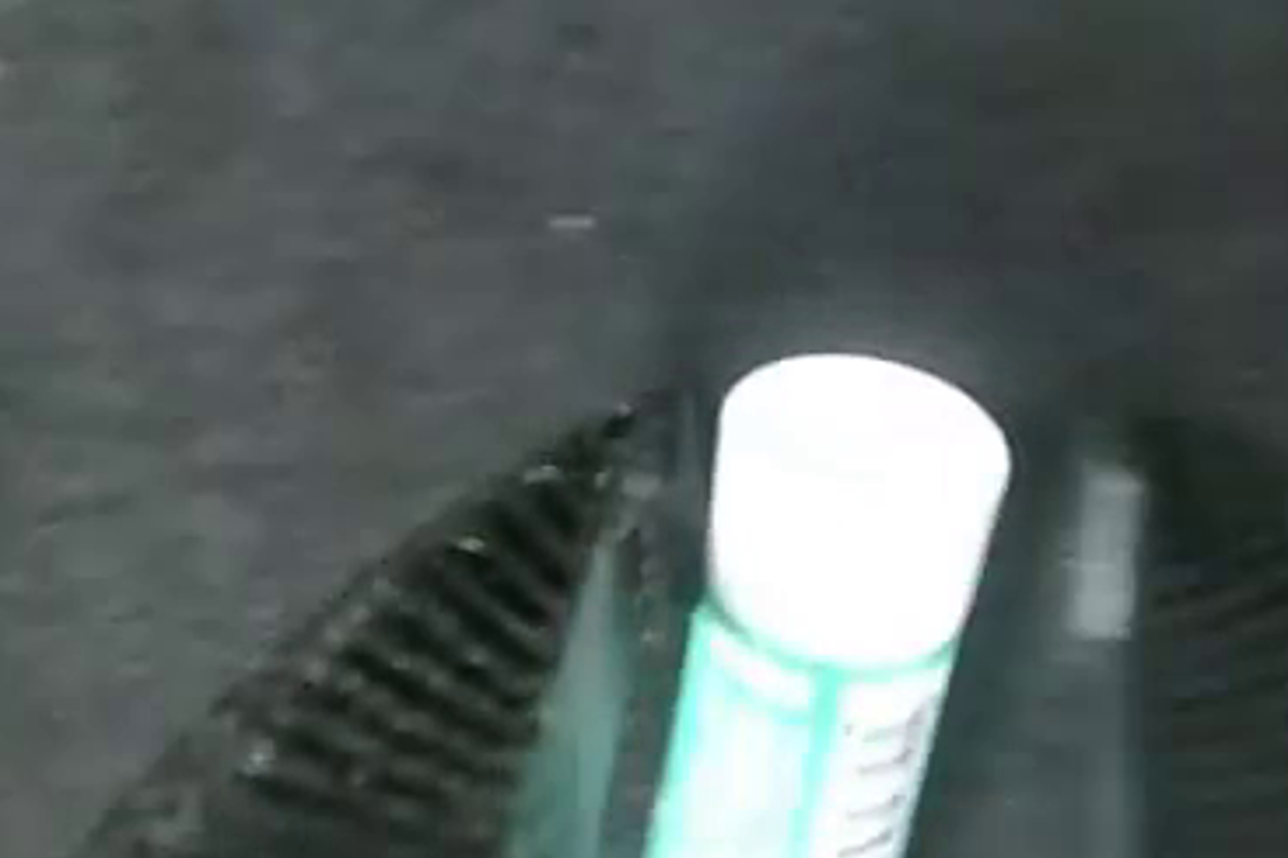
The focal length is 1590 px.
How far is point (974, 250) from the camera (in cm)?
11.7
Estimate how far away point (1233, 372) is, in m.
0.120
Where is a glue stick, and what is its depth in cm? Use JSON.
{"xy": [855, 467], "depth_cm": 12.0}
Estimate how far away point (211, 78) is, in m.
0.116
